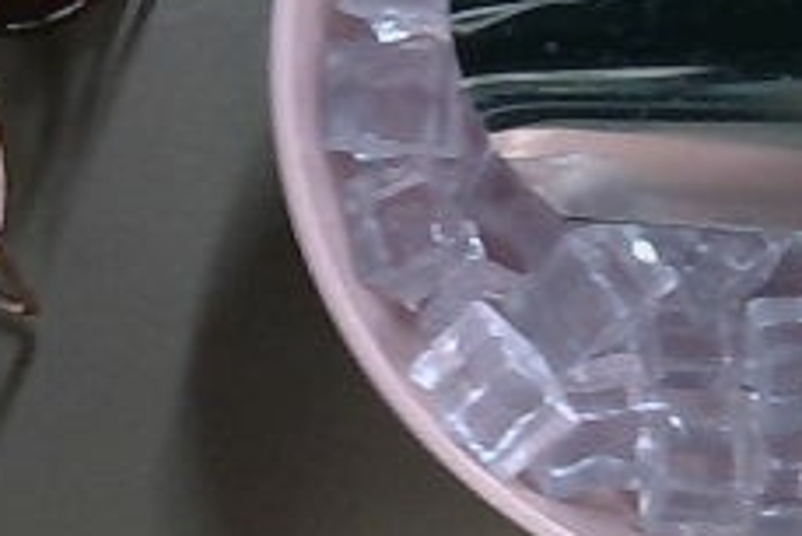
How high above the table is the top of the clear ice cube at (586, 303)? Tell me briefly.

The top of the clear ice cube at (586, 303) is 6.6 cm above the table.

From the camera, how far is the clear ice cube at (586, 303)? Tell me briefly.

From the lens, the clear ice cube at (586, 303) is about 31.6 cm away.

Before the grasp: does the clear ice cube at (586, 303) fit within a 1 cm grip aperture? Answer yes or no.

No

